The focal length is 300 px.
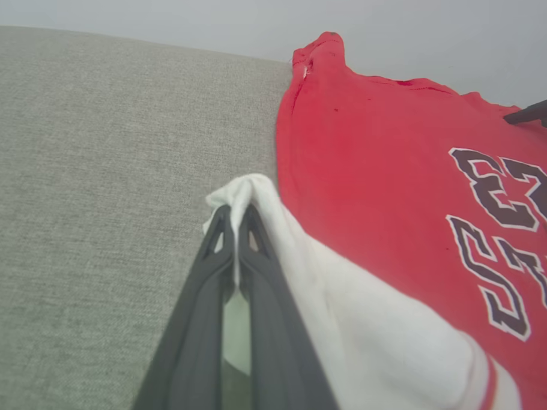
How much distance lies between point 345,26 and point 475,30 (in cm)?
22.6

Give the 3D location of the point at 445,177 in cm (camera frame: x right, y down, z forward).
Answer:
(12.4, -2.0, 22.1)

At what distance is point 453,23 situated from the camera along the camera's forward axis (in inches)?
19.45

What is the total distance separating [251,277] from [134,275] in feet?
0.248

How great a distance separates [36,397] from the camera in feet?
0.304

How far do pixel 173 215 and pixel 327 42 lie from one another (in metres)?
0.254

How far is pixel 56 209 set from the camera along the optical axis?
136mm

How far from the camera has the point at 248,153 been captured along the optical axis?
0.193m

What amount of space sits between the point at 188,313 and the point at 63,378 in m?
0.076

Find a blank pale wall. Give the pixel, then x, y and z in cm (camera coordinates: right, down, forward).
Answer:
(135, 10), at (-22.9, -32.5, 44.9)

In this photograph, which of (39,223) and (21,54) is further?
(21,54)

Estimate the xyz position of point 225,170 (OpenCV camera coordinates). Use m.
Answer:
(-0.030, -0.021, 0.178)

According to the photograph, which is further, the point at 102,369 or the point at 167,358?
the point at 102,369

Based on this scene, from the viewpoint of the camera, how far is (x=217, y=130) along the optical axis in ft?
0.667

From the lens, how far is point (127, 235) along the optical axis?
13.6cm

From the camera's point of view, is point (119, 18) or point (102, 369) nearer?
point (102, 369)

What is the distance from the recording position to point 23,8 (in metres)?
0.431

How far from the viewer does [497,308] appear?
0.158 meters
